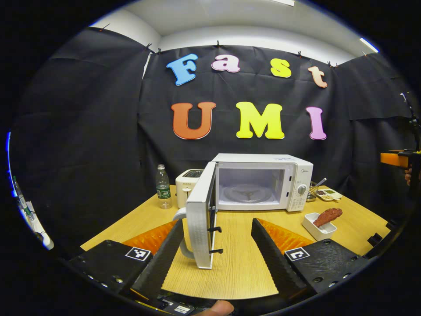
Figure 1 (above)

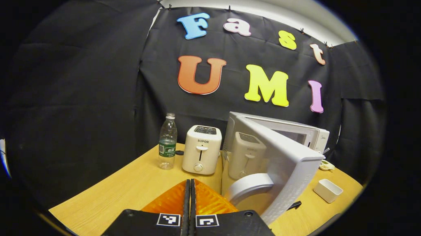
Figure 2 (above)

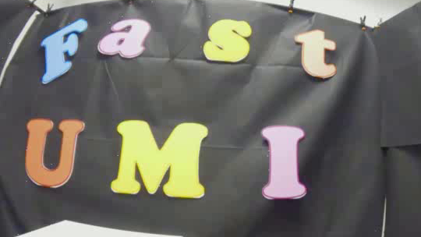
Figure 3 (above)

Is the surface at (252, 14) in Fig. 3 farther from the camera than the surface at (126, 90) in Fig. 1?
Yes.
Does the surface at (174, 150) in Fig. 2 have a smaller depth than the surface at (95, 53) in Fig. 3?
Yes.
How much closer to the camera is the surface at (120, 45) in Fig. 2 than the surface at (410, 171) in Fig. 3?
13.6 cm.
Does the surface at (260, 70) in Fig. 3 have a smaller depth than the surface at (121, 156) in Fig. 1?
No.
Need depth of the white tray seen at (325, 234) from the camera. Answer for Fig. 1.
24.0 cm.
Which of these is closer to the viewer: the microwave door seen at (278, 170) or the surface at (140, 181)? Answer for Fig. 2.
The microwave door seen at (278, 170).
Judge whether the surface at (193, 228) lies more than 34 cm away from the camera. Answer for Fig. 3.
Yes.
